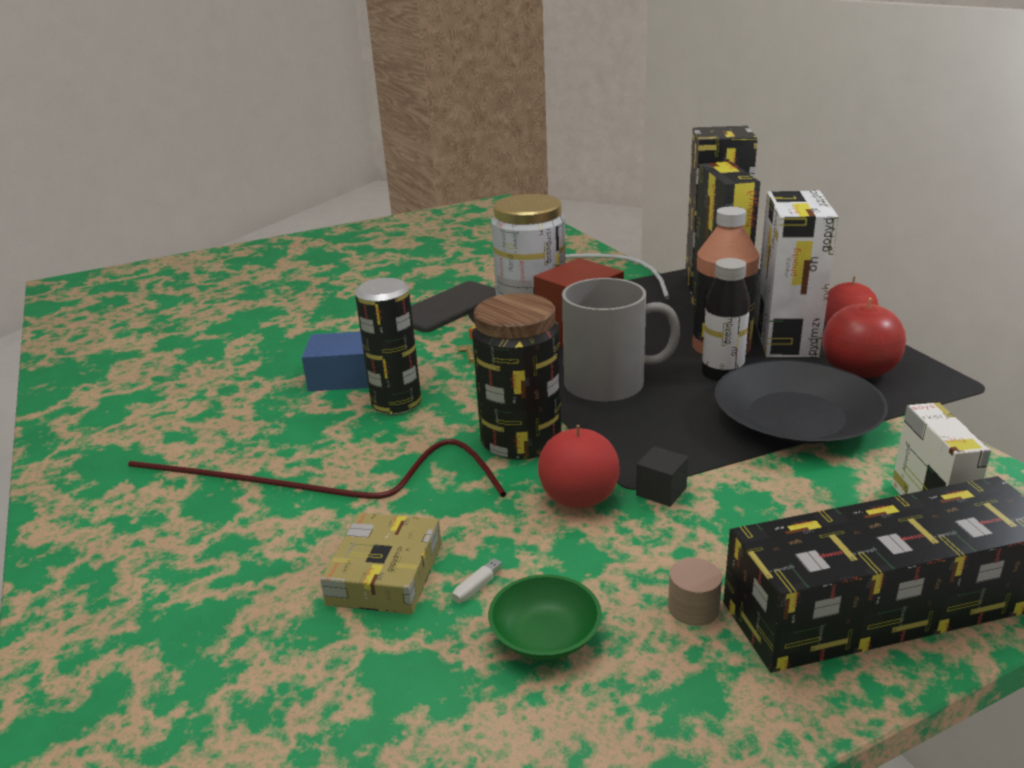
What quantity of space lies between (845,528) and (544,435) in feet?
0.947

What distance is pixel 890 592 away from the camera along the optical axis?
0.546 metres

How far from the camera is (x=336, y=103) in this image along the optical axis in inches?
180.78

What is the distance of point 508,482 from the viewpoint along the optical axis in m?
0.761

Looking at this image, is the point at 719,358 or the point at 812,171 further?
the point at 812,171

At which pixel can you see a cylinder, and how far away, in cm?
[694, 591], 58.1 cm

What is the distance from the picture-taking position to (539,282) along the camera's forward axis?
98.2cm

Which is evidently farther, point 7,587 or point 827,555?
point 7,587

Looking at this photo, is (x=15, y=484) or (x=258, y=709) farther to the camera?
(x=15, y=484)

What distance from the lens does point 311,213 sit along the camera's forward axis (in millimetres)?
4477

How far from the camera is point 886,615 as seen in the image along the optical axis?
1.821 feet

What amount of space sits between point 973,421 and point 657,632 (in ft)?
2.539

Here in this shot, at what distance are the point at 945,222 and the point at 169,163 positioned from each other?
342.4 cm

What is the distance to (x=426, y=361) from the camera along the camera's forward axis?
984 millimetres

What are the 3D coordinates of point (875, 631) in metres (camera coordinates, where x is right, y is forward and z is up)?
(0.240, 0.560, -0.163)

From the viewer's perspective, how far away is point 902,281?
119.8 centimetres

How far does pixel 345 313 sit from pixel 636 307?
44.3 cm

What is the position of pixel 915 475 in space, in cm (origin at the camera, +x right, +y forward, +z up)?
(32.7, 68.8, -7.4)
